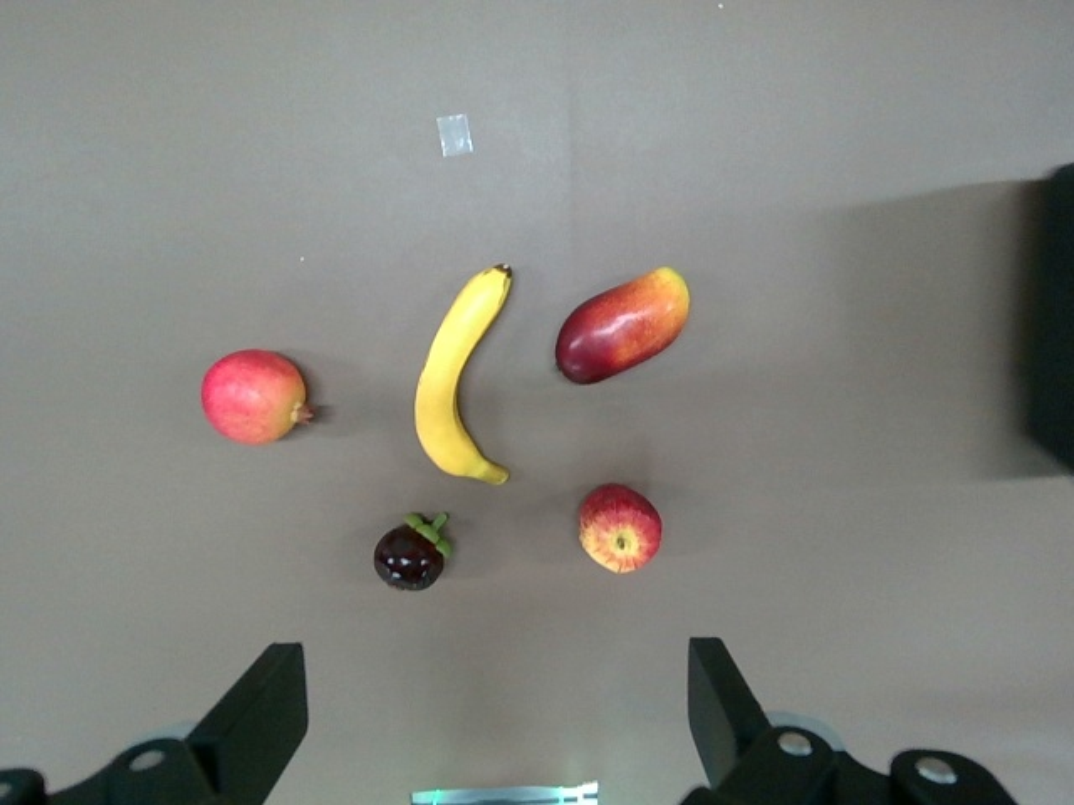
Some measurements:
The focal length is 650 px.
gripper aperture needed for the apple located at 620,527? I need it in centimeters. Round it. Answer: 7 centimeters wide.
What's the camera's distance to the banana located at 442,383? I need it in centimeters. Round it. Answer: Roughly 54 centimeters.
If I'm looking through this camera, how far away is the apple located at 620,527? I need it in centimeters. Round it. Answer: 54 centimeters or so.
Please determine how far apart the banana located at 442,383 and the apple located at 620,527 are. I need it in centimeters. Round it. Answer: approx 19 centimeters
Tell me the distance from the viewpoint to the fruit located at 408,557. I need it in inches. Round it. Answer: Roughly 22 inches.
